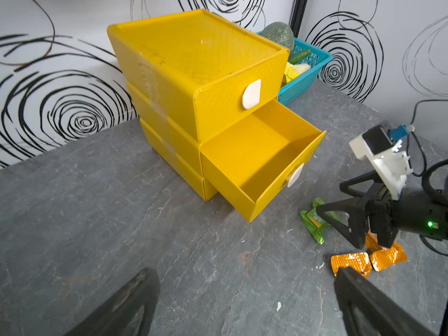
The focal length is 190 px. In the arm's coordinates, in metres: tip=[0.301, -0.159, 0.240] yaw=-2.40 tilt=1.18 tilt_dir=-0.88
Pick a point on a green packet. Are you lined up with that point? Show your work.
Green packet: at (315, 223)
Going straight down, the gripper lands at: (229, 318)
Error right in the picture ≈ 0.151 m
Error up in the picture ≈ 0.130 m
Picture right, in the arm's axes = (cos(yaw), sin(yaw)) = (cos(-2.40), sin(-2.40)) = (-0.737, -0.675)
Picture up, in the arm's axes = (-sin(yaw), cos(yaw)) = (0.675, -0.737)
Move = error right × picture right + error up × picture up = 0.151 × (-0.737, -0.675) + 0.130 × (0.675, -0.737) = (-0.024, -0.198) m
Target = tip + move = (0.301, -0.159) + (-0.024, -0.198) = (0.277, -0.357) m
Length of the move = √((-0.024)² + (-0.198)²) = 0.199 m
Lined up (within 0.02 m)? 0.199 ≥ 0.02, so no
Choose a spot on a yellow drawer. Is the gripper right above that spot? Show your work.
Yellow drawer: at (256, 153)
Going straight down, the gripper lands at: (229, 318)
Error right in the picture ≈ 0.037 m
Error up in the picture ≈ 0.225 m
Picture right, in the arm's axes = (cos(yaw), sin(yaw)) = (cos(-2.40), sin(-2.40)) = (-0.737, -0.675)
Picture up, in the arm's axes = (-sin(yaw), cos(yaw)) = (0.675, -0.737)
Move = error right × picture right + error up × picture up = 0.037 × (-0.737, -0.675) + 0.225 × (0.675, -0.737) = (0.125, -0.191) m
Target = tip + move = (0.301, -0.159) + (0.125, -0.191) = (0.426, -0.350) m
Length of the move = √(0.125² + (-0.191)²) = 0.228 m
Lined up (within 0.02 m)? 0.228 ≥ 0.02, so no
